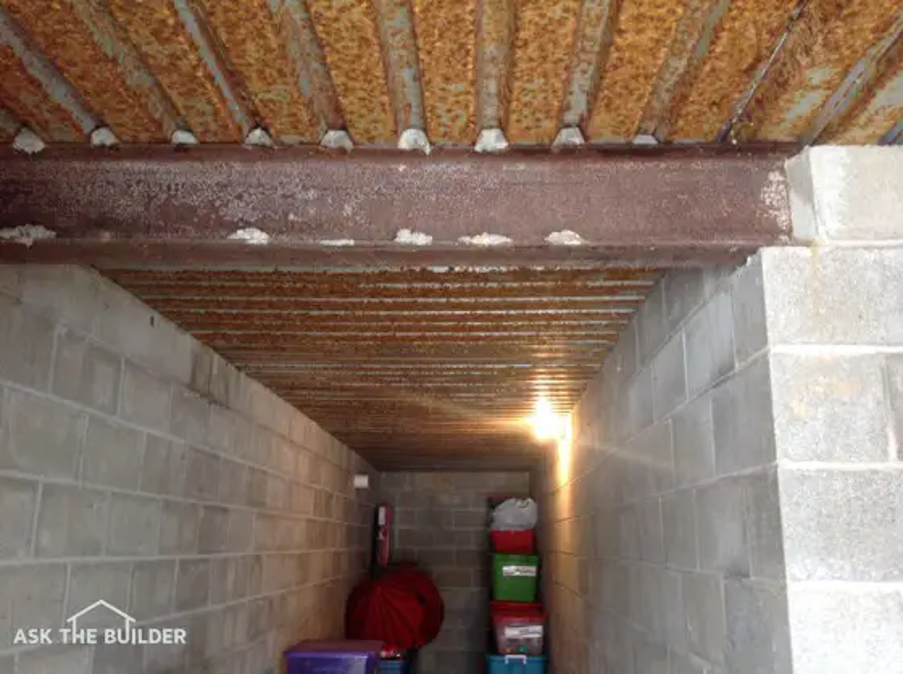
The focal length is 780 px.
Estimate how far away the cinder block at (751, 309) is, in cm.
167.7
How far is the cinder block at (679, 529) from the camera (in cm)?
223.2
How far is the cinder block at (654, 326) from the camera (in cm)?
253.8
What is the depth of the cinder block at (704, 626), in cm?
199.4
